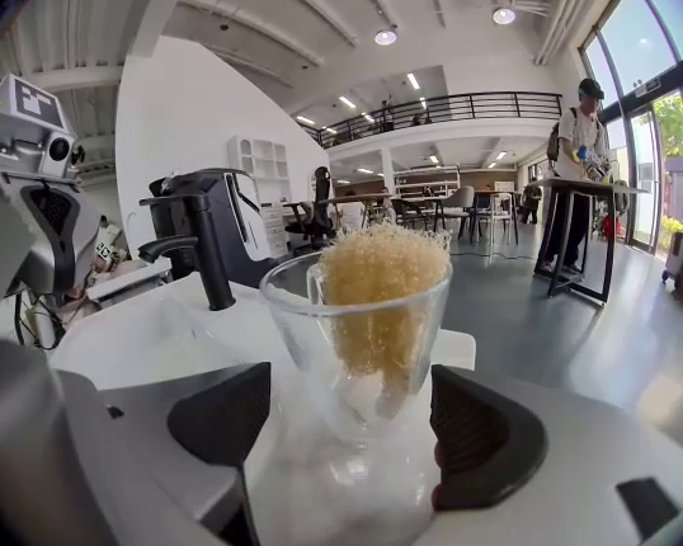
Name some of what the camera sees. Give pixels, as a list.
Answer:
- yellow-brown sponge (380,290)

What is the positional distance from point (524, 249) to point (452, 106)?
476.0 cm

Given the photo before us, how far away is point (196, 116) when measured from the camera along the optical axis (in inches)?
69.76

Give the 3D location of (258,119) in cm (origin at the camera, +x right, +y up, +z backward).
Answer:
(-142.3, 255.6, -257.7)

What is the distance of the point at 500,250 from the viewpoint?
1866mm

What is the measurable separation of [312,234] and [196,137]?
2.086m

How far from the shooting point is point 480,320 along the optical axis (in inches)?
33.94

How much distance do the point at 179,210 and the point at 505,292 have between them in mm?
2422

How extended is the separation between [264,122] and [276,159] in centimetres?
75.5

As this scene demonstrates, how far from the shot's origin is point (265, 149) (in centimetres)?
265.8

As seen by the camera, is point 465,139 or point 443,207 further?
point 465,139

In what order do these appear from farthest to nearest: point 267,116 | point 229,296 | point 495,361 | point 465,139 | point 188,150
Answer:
point 465,139 → point 267,116 → point 188,150 → point 495,361 → point 229,296

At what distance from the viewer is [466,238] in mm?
2614

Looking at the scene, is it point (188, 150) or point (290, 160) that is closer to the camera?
point (188, 150)

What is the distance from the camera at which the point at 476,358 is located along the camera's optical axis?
25.69 inches

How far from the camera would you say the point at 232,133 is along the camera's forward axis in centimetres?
229.9

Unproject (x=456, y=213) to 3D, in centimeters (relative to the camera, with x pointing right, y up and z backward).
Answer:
(153.3, 78.9, -226.0)

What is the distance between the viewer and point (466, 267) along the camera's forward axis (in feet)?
5.118
